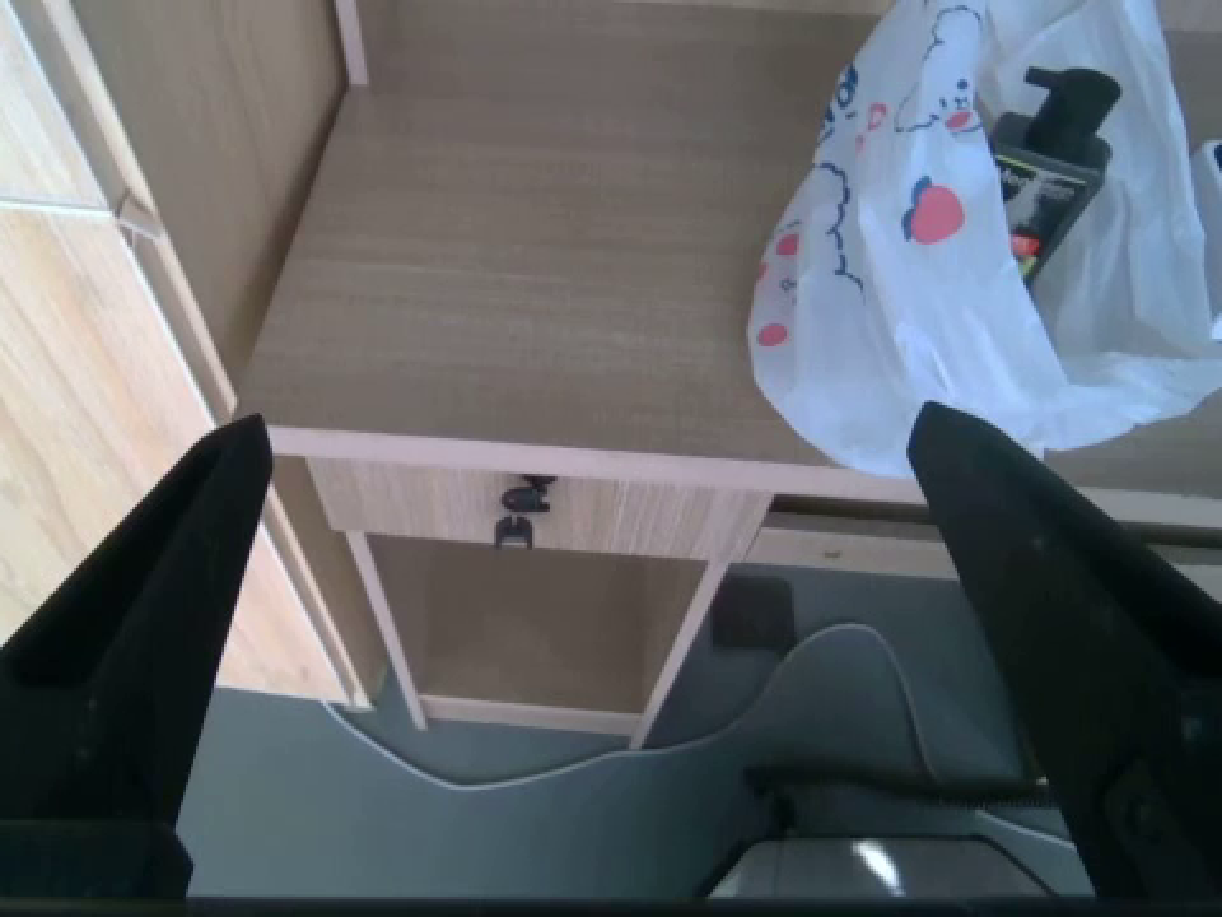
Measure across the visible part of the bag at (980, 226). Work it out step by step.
Actual size: about 24.9 cm
Edge pixels: (758, 286), (1191, 171)
Size in the image = sqrt((1191 - 758)^2 + (286 - 171)^2) = 448 px
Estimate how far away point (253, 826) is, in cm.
104.7
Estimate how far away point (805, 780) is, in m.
1.067
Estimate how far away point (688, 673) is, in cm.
114.2
